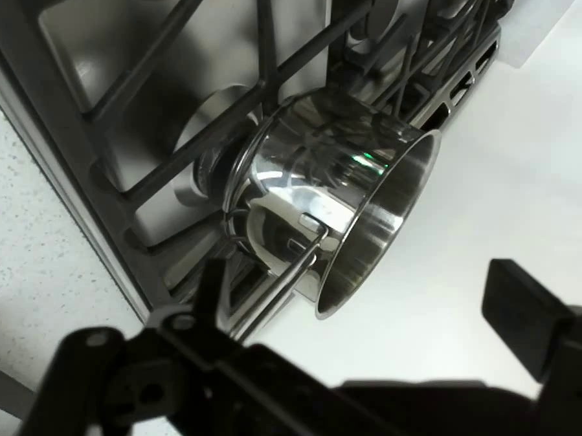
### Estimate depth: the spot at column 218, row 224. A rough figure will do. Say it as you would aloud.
Fifteen inches.

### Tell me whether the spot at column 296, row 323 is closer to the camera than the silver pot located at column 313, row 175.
No.

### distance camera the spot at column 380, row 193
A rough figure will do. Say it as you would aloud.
Seventeen inches.

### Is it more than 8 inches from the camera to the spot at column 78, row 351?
No.

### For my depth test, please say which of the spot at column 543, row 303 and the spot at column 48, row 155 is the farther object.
The spot at column 48, row 155.

